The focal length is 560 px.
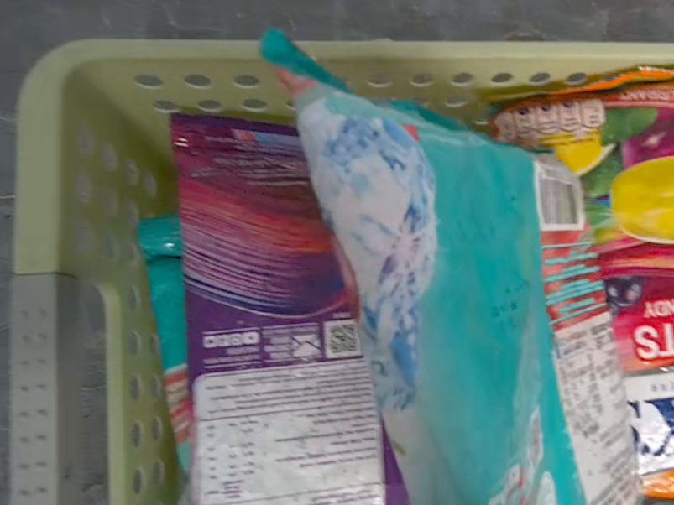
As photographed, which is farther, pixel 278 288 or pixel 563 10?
pixel 563 10

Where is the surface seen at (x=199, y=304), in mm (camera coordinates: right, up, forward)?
(-42, -16, 203)

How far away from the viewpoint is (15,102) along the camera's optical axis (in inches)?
11.13

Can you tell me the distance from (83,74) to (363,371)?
121mm

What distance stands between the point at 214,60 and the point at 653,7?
0.784ft

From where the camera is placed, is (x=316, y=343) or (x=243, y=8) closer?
(x=316, y=343)

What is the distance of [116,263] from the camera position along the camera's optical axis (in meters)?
0.214

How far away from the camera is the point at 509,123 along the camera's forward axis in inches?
8.31

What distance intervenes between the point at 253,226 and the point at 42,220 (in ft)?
0.186

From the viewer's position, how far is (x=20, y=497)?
0.170 meters

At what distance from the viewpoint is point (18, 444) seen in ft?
0.566

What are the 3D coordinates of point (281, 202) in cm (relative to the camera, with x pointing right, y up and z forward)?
(-1.7, 1.6, 20.9)

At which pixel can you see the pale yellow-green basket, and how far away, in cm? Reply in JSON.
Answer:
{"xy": [54, 135], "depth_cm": 18.9}

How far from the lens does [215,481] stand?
0.192 meters

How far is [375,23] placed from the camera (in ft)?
0.939

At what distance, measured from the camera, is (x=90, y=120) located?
0.676 ft

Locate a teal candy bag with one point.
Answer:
(472,327)

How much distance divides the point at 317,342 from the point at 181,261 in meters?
0.062

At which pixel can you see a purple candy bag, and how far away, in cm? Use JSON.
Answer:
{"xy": [272, 344], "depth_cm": 20.0}

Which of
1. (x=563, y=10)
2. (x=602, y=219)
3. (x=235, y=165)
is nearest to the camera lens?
(x=602, y=219)
